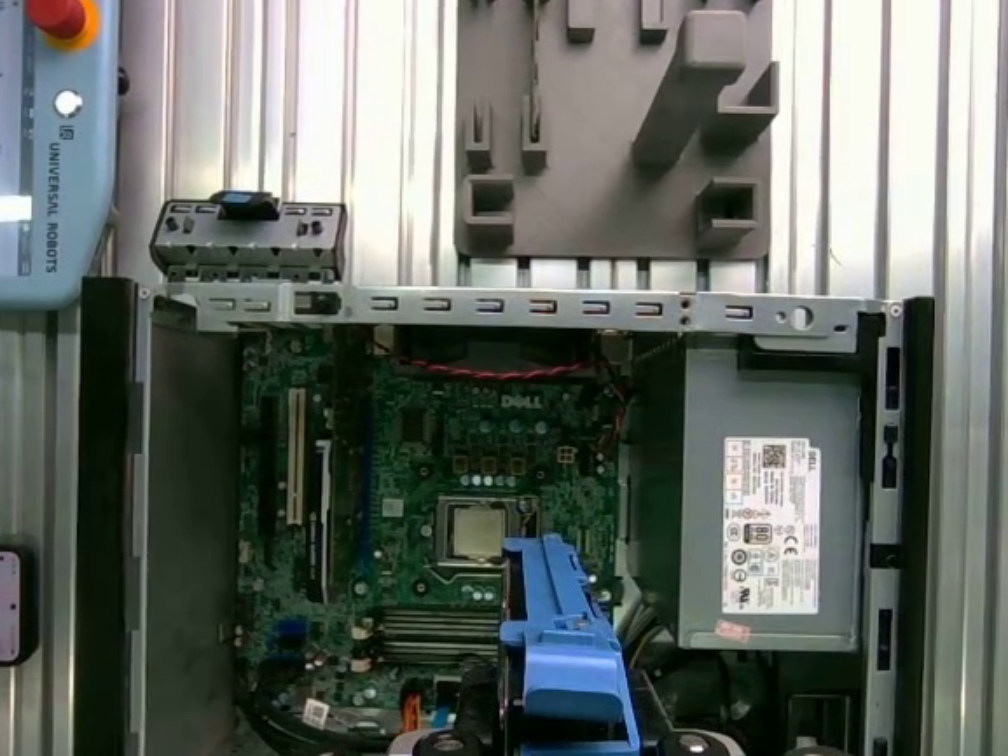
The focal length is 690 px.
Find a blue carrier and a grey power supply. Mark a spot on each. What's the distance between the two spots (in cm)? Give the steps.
Blue carrier: pixel (559, 657), depth: about 12.4 cm
Grey power supply: pixel (769, 519), depth: about 30.1 cm
Difference across the image: about 10.3 cm
Depth difference = 30.1 - 12.4 = 17.7 cm
Distance = sqrt(difference across the image^2 + depth difference^2) = sqrt(10.3^2 + 17.7^2) = 20.5 cm
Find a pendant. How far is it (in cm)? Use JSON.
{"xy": [27, 151], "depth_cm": 42.0}
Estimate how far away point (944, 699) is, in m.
0.46
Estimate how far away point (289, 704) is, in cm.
43.2
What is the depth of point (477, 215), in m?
0.44
